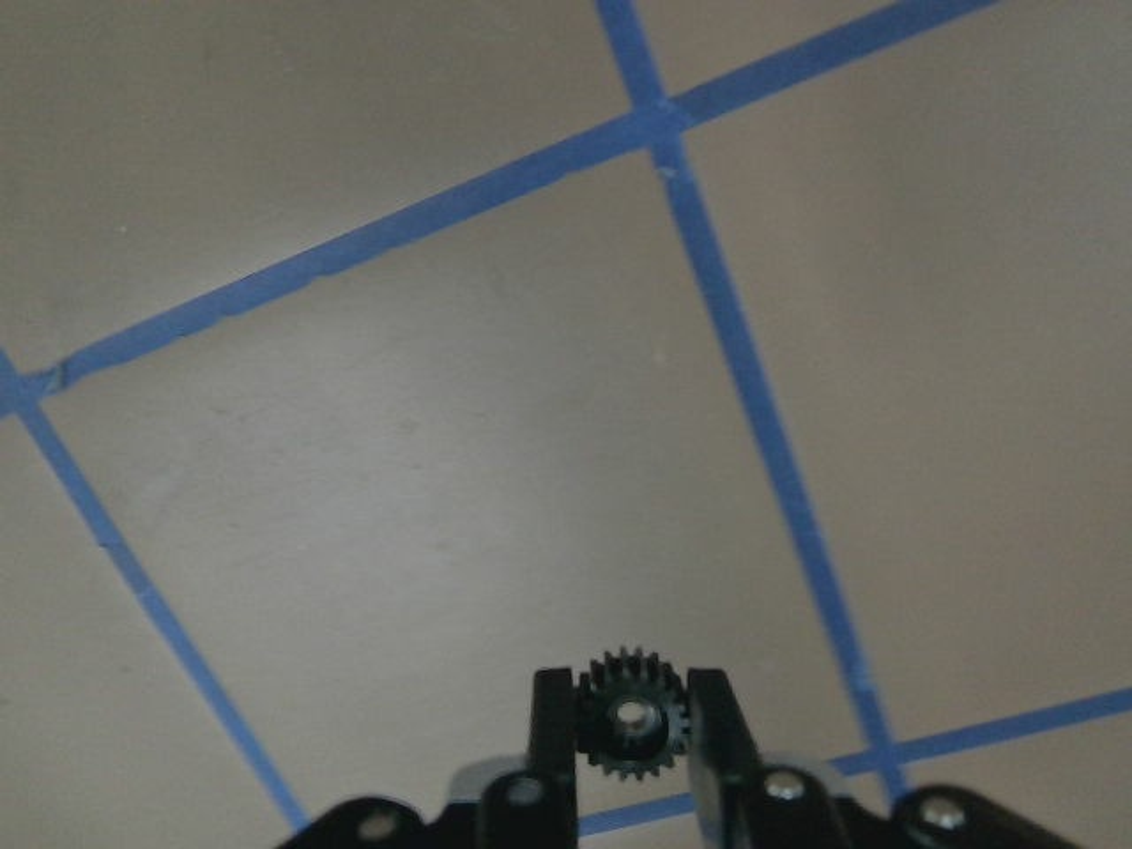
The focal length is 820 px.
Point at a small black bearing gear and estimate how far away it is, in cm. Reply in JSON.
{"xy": [630, 694], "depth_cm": 15.0}
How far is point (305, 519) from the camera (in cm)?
29.2
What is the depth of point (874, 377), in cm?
25.2
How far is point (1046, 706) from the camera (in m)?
0.289
